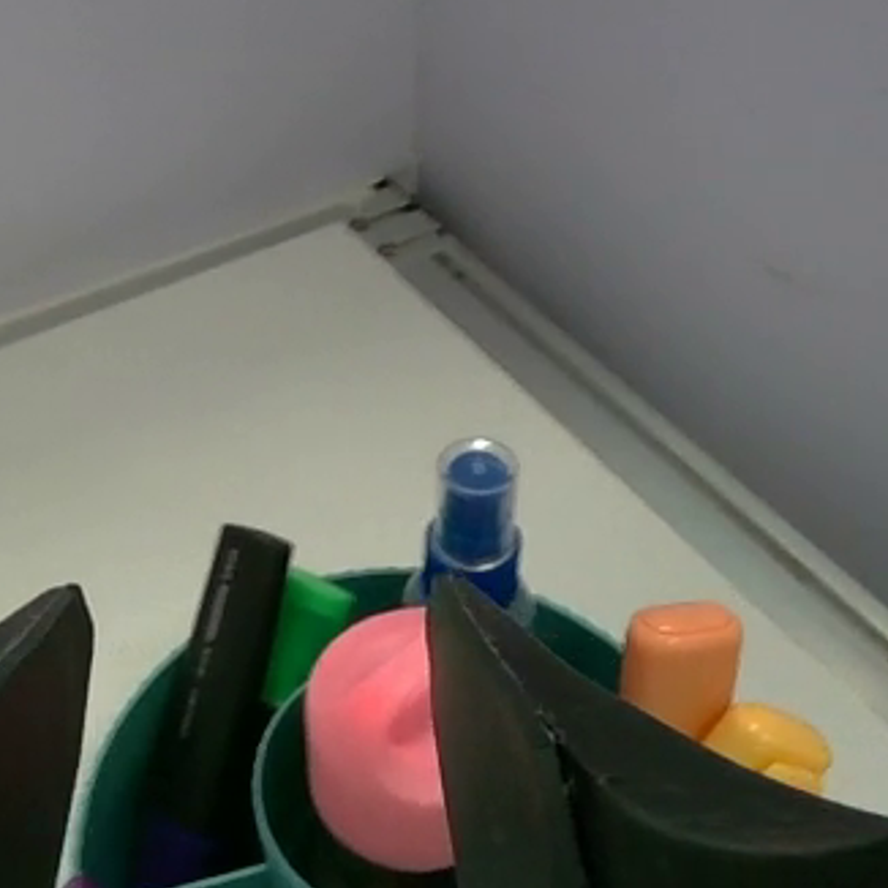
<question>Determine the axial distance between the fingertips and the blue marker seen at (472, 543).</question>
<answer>5.8 centimetres.</answer>
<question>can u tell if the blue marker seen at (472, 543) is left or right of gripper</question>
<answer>Right.</answer>
